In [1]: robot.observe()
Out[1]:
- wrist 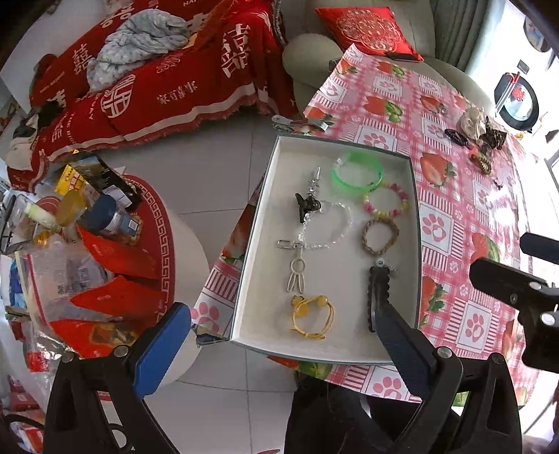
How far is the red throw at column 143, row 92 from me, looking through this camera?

Depth: 811 millimeters.

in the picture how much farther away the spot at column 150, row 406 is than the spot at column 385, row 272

Roughly 368 millimeters.

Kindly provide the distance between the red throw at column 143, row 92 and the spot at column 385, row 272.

Looks like 1245 millimeters.

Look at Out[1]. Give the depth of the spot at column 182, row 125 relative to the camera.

Close to 1024 millimeters.

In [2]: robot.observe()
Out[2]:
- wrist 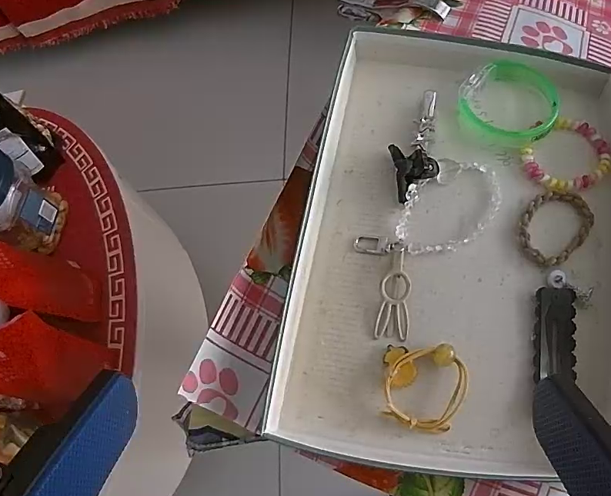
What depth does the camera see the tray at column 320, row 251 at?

About 308 millimeters.

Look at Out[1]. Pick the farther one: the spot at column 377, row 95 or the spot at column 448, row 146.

The spot at column 377, row 95 is further.

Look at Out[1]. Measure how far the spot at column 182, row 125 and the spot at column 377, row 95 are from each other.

The distance is about 1000 millimeters.

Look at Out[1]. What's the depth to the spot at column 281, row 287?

260 millimeters or so.

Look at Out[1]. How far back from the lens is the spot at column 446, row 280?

That's 245 millimeters.

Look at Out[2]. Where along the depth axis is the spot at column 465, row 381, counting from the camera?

The depth is 257 millimeters.

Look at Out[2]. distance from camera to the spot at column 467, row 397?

I'd say 262 millimeters.

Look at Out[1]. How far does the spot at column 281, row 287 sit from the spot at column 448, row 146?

Around 433 millimeters, point to point.

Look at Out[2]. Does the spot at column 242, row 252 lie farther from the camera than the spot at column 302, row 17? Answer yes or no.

no

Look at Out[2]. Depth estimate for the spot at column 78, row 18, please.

Maybe 1078 millimeters.

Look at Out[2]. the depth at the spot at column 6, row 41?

About 1123 millimeters.

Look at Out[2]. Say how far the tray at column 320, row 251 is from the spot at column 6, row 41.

Roughly 1372 millimeters.

